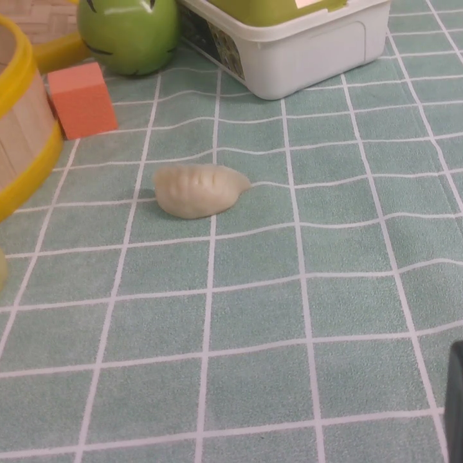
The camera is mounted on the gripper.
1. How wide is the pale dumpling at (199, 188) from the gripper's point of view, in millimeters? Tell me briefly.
To fit around the pale dumpling at (199, 188), the fingers should spread 30 millimeters.
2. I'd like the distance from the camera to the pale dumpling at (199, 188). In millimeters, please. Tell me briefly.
The pale dumpling at (199, 188) appears at a camera distance of 328 millimeters.
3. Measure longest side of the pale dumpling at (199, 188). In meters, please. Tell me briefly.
The estimate for the length of the pale dumpling at (199, 188) is 0.051 meters.
